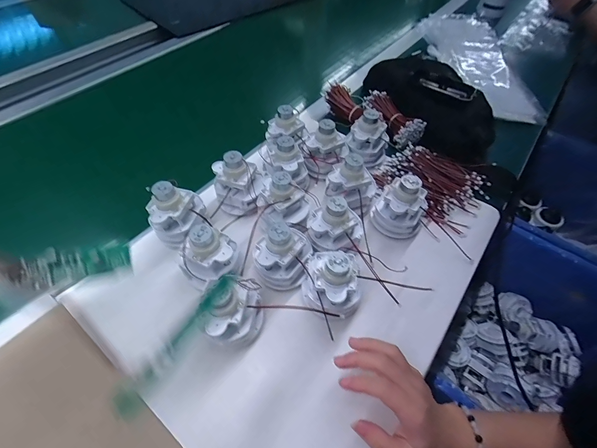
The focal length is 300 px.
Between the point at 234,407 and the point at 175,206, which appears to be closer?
the point at 234,407

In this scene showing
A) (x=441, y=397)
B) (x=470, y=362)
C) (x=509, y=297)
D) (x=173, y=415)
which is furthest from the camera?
(x=509, y=297)

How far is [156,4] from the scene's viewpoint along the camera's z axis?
0.91 meters

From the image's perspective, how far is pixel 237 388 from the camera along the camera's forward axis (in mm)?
303

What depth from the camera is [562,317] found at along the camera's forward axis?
2.302ft

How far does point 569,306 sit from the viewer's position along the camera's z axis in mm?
676

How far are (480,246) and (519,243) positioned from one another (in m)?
0.35

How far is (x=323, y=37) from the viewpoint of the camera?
1214 mm

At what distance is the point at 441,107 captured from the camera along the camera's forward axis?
530mm

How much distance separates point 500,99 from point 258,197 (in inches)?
22.25

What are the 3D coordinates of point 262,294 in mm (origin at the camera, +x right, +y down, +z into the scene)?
(-44, 86, 361)

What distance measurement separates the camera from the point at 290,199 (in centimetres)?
37.0

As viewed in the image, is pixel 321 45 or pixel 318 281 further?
pixel 321 45

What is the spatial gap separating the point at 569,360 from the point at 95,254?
3.050 feet

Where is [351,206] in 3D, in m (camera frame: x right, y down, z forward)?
(0.074, -0.024, 0.412)

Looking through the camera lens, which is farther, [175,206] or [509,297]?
[509,297]

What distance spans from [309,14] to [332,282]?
1.20 m

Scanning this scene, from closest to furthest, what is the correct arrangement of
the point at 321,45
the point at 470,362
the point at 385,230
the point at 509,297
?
1. the point at 385,230
2. the point at 470,362
3. the point at 509,297
4. the point at 321,45

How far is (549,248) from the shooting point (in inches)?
25.50

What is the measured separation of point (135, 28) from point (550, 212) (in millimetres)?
1361

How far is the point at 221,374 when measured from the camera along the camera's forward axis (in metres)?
0.30

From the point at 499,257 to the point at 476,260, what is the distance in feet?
1.28

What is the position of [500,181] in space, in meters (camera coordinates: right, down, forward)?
(0.332, -0.069, 0.486)
